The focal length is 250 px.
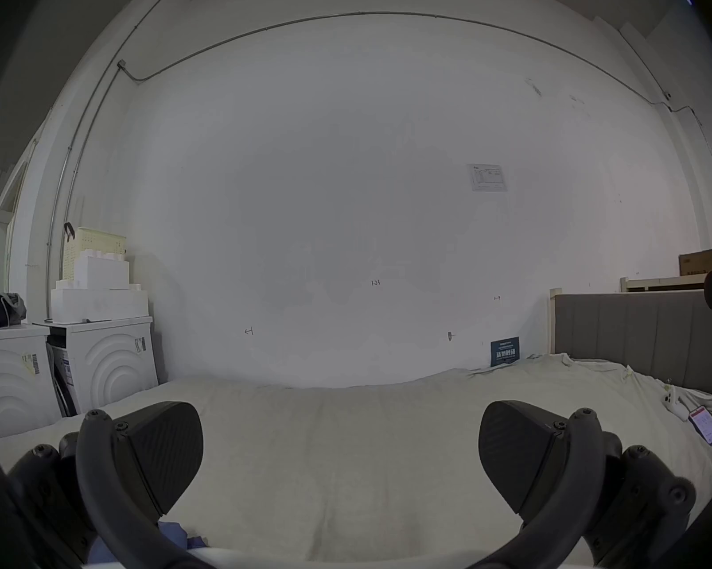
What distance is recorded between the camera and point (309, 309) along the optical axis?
45.67 inches

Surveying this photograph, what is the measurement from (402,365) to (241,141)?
1505mm

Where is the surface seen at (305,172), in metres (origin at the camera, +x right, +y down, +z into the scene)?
(-0.252, -0.575, 1.191)

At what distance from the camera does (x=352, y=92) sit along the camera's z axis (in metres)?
1.202

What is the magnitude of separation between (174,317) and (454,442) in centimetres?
146.0

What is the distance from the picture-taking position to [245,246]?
3.888ft

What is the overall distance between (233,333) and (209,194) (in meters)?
0.794

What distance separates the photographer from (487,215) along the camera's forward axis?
115.0 cm

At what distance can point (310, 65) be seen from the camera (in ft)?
4.008

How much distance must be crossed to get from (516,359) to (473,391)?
1.594 ft

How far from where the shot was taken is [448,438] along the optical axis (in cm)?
55.5

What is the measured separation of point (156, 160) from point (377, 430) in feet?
6.617

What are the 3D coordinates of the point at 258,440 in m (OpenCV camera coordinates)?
(-0.267, 0.442, 0.584)

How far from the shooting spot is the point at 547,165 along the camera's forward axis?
113.8 centimetres

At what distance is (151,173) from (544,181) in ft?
8.305

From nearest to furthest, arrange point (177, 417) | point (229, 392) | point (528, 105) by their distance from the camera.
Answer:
point (177, 417) → point (229, 392) → point (528, 105)

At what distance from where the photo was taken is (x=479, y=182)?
115.7 cm

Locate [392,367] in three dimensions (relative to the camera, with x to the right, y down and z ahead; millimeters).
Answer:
(175, 388, 1131)

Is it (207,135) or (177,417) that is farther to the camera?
(207,135)

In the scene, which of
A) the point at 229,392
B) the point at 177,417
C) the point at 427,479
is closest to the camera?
the point at 177,417

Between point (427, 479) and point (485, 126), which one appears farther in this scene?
point (485, 126)

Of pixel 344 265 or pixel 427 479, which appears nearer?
pixel 427 479

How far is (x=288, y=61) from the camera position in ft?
4.032
